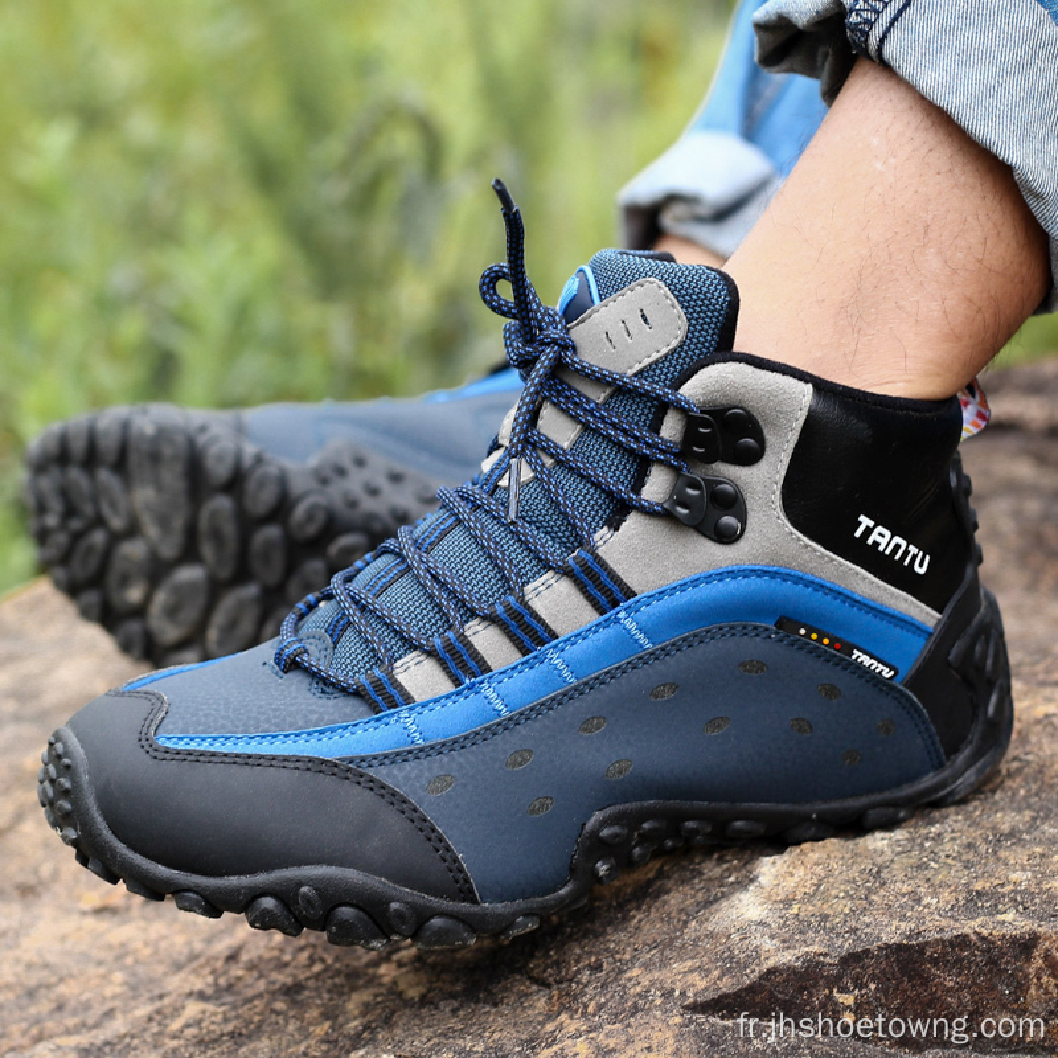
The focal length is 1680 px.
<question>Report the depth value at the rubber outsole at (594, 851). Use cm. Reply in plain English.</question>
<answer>From the lens, the rubber outsole at (594, 851) is about 52.4 cm away.</answer>
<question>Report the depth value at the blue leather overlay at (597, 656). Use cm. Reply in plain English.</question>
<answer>From the lens, the blue leather overlay at (597, 656) is about 52.4 cm away.</answer>
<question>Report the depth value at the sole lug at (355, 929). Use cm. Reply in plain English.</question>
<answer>From the lens, the sole lug at (355, 929) is about 49.9 cm away.</answer>
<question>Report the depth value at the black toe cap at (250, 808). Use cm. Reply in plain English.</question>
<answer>From the lens, the black toe cap at (250, 808) is about 50.4 cm away.</answer>
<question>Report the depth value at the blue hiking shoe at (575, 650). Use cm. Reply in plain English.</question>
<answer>From the lens, the blue hiking shoe at (575, 650) is about 52.2 cm away.</answer>
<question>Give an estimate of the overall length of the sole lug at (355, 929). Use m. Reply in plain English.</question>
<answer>The longest visible dimension of the sole lug at (355, 929) is 0.020 m.</answer>
